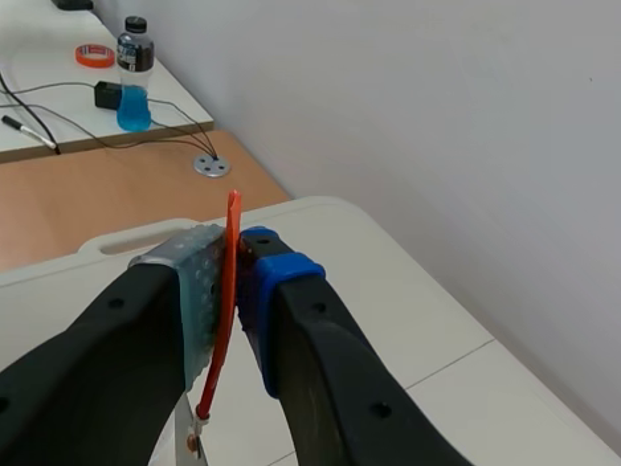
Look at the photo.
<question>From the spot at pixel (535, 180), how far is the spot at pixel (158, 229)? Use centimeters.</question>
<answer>They're about 44.7 centimeters apart.</answer>
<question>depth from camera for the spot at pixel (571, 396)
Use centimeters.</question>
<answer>It's about 67.2 centimeters away.</answer>
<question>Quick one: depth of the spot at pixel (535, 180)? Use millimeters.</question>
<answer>Depth: 632 millimeters.</answer>
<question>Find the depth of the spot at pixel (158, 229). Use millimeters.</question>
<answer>The camera is 573 millimeters from the spot at pixel (158, 229).</answer>
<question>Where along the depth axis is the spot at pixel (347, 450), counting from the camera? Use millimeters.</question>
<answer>Roughly 60 millimeters.</answer>
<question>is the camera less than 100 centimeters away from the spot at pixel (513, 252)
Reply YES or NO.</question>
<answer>YES</answer>
